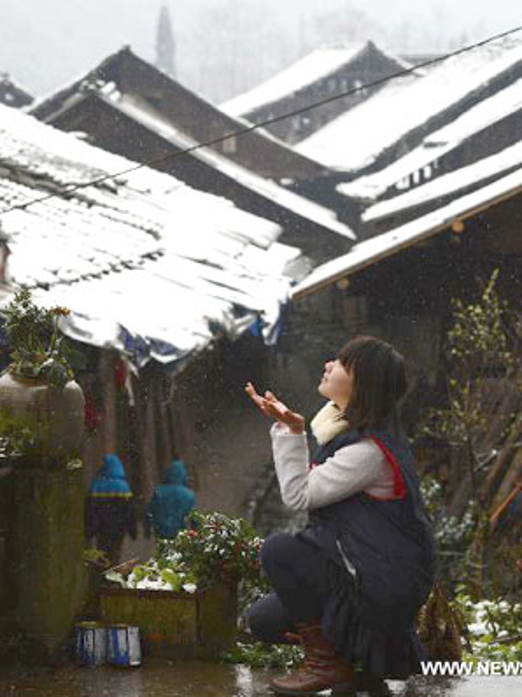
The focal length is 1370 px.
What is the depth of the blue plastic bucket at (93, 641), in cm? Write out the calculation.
Edges: (91, 621), (91, 666)
Actual size ≈ 21.0 cm
Size in pixels = 666 - 621 = 45 px
Depth = focal length · actual size / size in pixels = 1370 · 21.0 / 45 = 639.3 cm
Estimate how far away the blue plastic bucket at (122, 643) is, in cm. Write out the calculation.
Edges: (124, 625), (124, 667)
Actual size ≈ 19.7 cm
Size in pixels = 667 - 625 = 42 px
Depth = focal length · actual size / size in pixels = 1370 · 19.7 / 42 = 642.6 cm
